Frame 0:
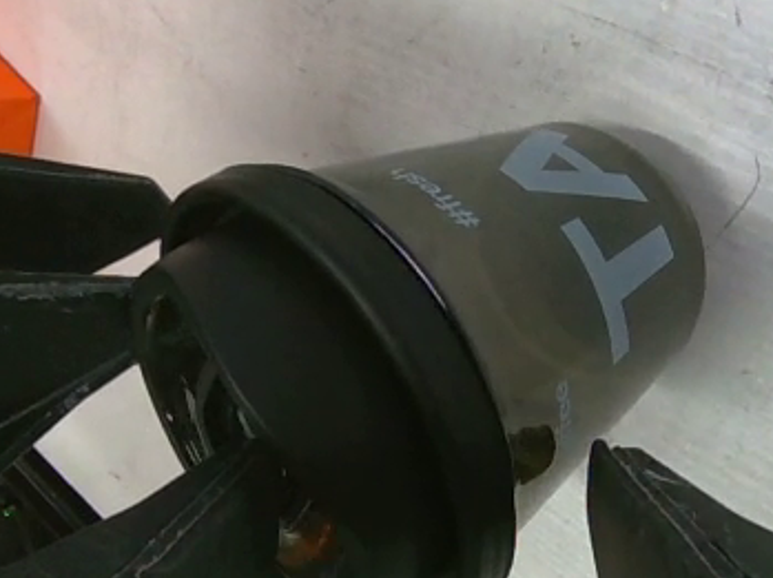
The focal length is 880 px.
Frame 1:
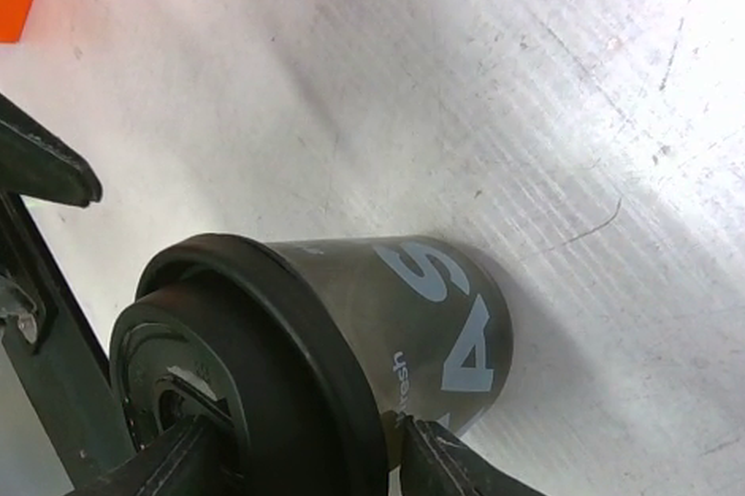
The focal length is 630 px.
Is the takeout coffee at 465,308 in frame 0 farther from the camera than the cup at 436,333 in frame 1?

No.

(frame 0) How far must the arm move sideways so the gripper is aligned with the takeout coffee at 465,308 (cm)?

Right by 0.7 centimeters.

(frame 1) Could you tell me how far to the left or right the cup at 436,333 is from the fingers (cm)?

Right by 3.4 centimeters.

